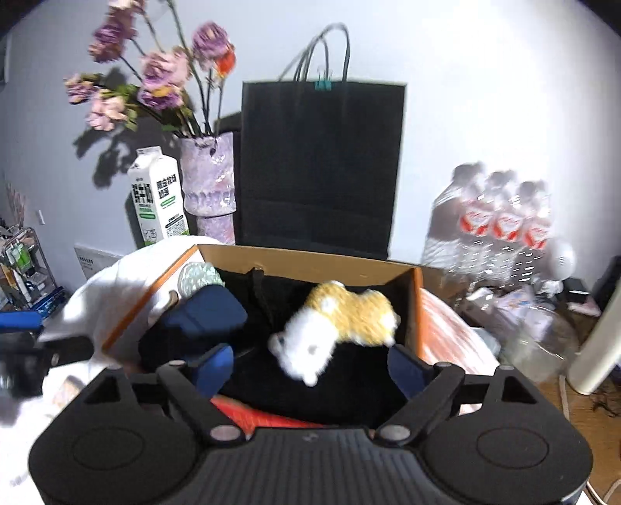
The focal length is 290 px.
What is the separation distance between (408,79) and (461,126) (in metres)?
0.118

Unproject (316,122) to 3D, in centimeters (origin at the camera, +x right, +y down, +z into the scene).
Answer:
(0.6, -22.7, 37.2)

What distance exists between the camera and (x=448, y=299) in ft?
1.587

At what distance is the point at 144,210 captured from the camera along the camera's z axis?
469 millimetres

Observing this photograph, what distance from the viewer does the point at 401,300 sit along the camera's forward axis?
0.348 m

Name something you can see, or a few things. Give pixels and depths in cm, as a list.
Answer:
- dark blue pouch (209, 315): 31.9 cm
- pale green-white ball (198, 276): 36.3 cm
- black paper bag (318, 163): 40.2 cm
- open orange cardboard box (310, 255): 37.7 cm
- milk carton (159, 198): 45.3 cm

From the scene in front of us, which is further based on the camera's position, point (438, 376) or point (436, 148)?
point (436, 148)

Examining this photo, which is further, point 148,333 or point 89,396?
point 148,333

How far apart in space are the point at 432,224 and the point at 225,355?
1.602 feet

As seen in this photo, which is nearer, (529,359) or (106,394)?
(106,394)

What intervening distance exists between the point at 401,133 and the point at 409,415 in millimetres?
362

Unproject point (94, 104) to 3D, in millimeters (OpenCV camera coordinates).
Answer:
(-346, -279, 295)

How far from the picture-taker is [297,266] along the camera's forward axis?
0.387 m

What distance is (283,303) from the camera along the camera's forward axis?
14.58 inches

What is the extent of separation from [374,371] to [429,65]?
0.462 meters

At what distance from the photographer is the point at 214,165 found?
1.452 ft

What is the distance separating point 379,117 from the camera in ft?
1.091

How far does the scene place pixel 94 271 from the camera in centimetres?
97.3
